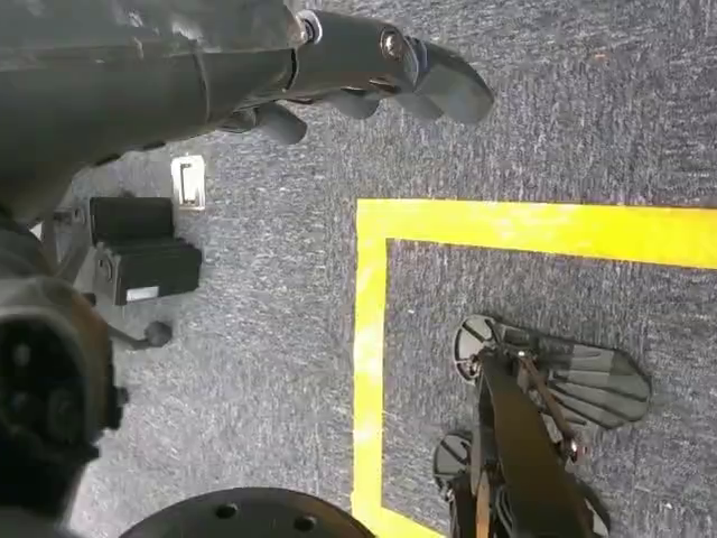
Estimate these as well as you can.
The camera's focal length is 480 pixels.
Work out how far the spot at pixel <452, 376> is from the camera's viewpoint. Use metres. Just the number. 0.660
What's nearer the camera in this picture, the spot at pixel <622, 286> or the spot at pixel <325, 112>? spot at pixel <622, 286>
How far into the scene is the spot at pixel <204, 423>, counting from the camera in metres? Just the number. 1.073
